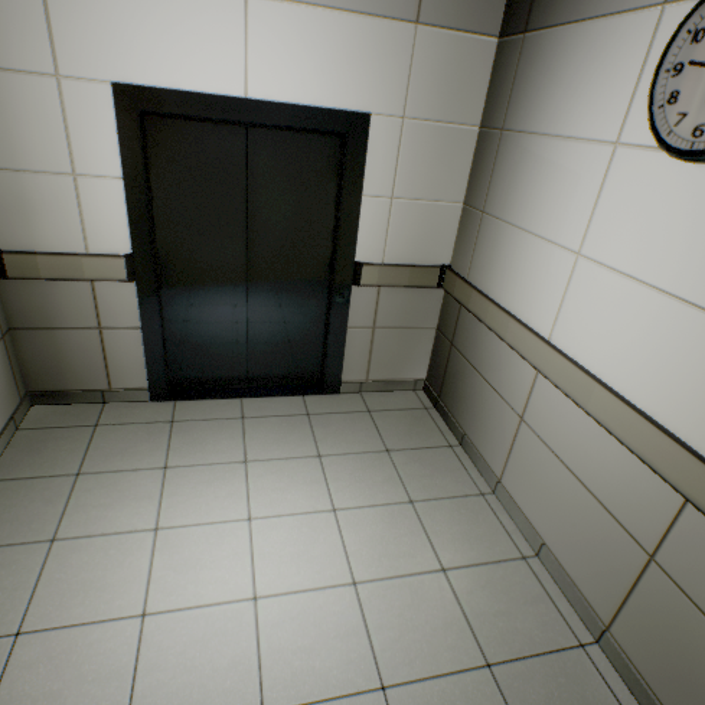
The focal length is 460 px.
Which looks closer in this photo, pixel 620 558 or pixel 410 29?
pixel 620 558

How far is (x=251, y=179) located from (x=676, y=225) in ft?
7.95

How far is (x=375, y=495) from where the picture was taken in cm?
291

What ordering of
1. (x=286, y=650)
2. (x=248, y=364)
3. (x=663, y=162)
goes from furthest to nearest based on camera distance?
(x=248, y=364) > (x=286, y=650) > (x=663, y=162)

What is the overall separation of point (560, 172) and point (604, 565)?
1973 mm

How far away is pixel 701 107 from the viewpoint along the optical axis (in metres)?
1.66

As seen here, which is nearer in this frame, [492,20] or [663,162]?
[663,162]

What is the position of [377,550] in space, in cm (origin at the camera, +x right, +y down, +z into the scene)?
(14, 110, 253)

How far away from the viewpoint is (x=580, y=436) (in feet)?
7.58

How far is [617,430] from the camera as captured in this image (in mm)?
2023

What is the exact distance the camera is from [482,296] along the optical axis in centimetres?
309

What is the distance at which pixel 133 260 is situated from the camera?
9.95 feet

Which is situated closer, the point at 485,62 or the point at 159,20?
the point at 159,20

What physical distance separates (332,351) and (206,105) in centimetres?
186

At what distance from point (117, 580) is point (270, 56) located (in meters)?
2.95

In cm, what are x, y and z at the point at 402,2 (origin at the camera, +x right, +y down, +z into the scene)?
(30, -205, 277)

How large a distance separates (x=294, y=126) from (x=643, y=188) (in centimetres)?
197

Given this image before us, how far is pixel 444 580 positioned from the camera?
2.41m

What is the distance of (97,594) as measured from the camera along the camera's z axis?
2136 millimetres

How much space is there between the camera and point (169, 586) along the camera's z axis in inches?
87.1

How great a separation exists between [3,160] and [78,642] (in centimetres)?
257

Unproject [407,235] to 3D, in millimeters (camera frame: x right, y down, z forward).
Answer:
(406, -858, 3445)

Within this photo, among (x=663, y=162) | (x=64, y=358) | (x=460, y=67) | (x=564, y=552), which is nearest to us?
(x=663, y=162)
